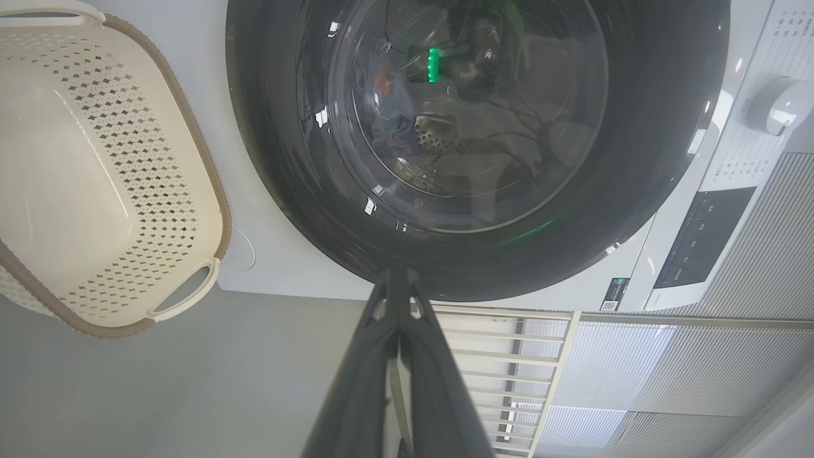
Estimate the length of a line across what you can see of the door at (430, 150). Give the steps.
True size ≈ 43.5 cm
Opposite edges: (247, 150), (687, 150)
Size in the image = 687 - 247 = 440 px
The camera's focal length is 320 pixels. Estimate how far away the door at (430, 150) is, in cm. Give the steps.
Depth = focal length × true size / size in the image = 320 × 43.5 / 440 = 31.6 cm
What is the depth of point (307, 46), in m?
0.303
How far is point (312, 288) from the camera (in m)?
0.509
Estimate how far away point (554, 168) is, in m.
0.339
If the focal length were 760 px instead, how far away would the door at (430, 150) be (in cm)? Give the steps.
Depth = focal length × true size / size in the image = 760 × 43.5 / 440 = 75.1 cm
